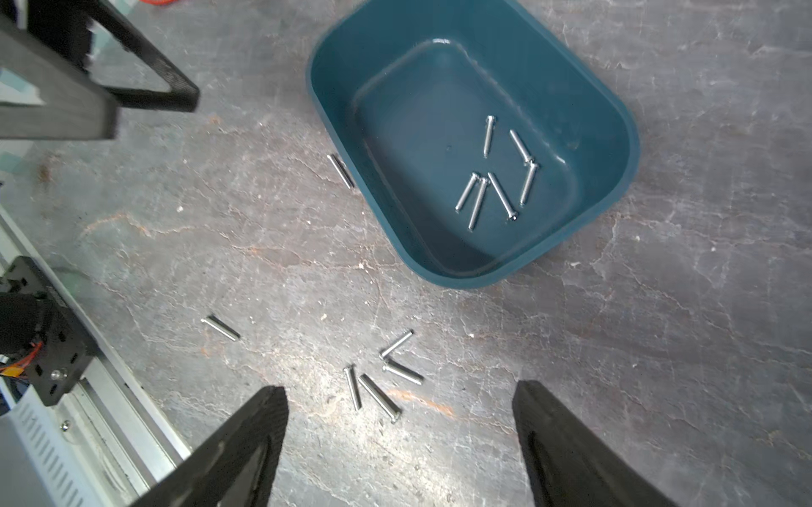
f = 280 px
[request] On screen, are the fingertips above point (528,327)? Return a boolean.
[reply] false
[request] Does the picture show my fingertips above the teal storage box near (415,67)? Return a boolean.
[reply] false
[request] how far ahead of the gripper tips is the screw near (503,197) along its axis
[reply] about 17.1 cm
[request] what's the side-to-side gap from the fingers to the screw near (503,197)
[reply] 8.6 cm to the right
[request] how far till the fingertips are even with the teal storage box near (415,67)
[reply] about 28.2 cm
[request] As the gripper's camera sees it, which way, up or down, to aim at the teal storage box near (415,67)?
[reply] up
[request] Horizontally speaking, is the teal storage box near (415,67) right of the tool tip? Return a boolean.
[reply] true
